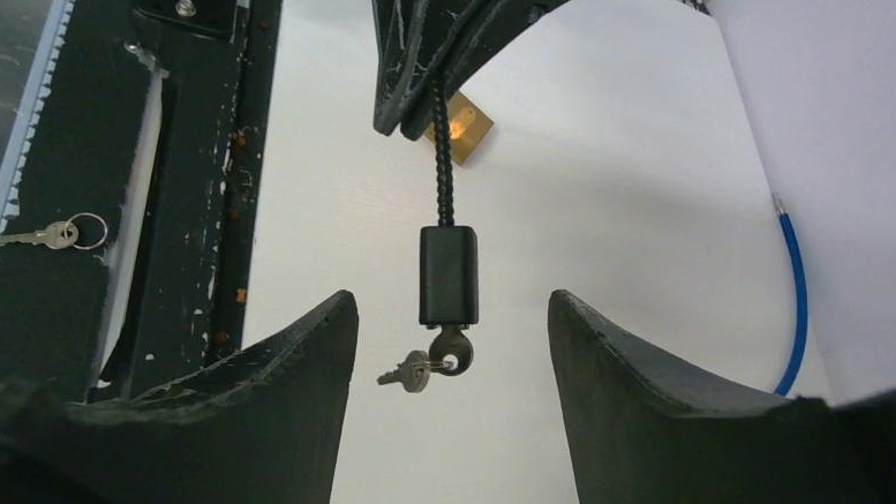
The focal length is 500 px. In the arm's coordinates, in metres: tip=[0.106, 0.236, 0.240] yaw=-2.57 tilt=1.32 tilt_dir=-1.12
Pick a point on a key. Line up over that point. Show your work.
Key: at (59, 235)
Where the gripper would land: (450, 298)
Gap right in the picture ≈ -0.162 m
Gap up in the picture ≈ 0.081 m
Picture right, in the arm's axes = (cos(yaw), sin(yaw)) = (cos(-2.57), sin(-2.57)) = (-0.841, -0.541)
Picture up, in the arm's axes = (-sin(yaw), cos(yaw)) = (0.541, -0.841)
Move = gap right * picture right + gap up * picture up = -0.162 * (-0.841, -0.541) + 0.081 * (0.541, -0.841) = (0.180, 0.020) m
New position = tip + move = (0.106, 0.236) + (0.180, 0.020) = (0.286, 0.256) m
Length of the move = sqrt(0.180^2 + 0.020^2) = 0.181 m
Lined up already (within 0.02 m)? 0.181 >= 0.02, so no
